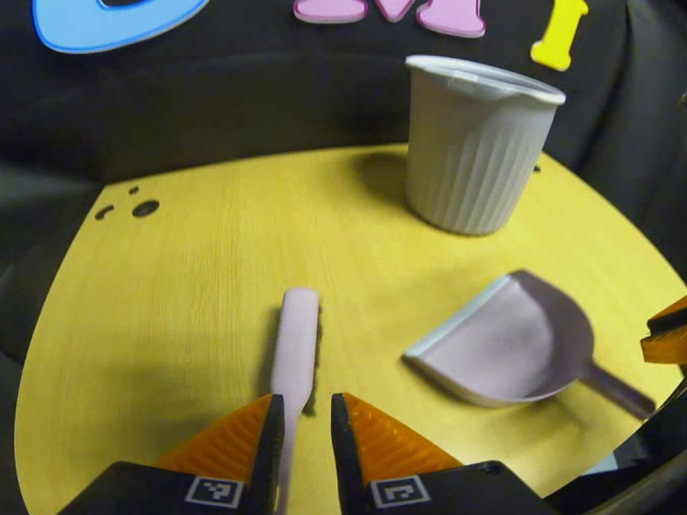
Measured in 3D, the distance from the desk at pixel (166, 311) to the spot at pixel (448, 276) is 14.3in.
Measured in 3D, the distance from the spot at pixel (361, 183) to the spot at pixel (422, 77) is 10.6in.
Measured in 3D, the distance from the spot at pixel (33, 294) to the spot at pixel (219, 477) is 26.1in.
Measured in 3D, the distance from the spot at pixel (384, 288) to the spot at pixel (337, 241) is 4.2in.
